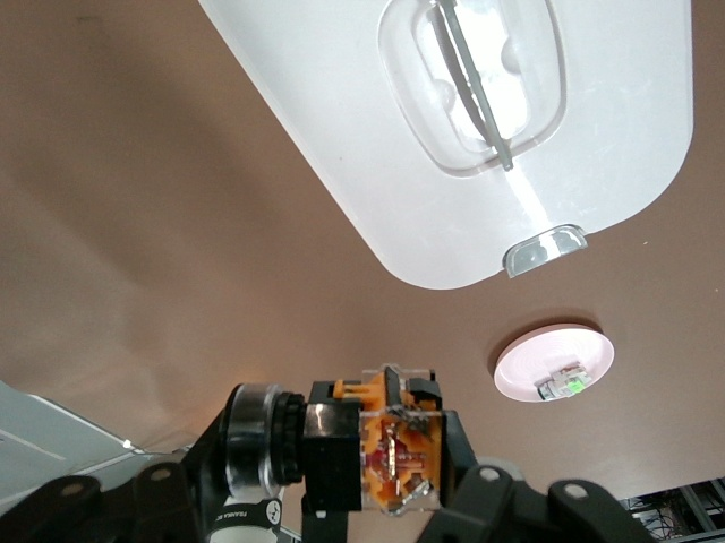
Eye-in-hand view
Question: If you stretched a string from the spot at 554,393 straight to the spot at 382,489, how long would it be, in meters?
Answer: Somewhere around 0.678 m.

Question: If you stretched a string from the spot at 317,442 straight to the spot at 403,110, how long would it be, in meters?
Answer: Somewhere around 0.219 m.

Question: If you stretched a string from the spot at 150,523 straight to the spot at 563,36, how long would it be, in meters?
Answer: Somewhere around 0.295 m.

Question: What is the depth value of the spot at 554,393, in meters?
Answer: Roughly 0.720 m.

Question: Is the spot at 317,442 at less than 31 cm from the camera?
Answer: yes

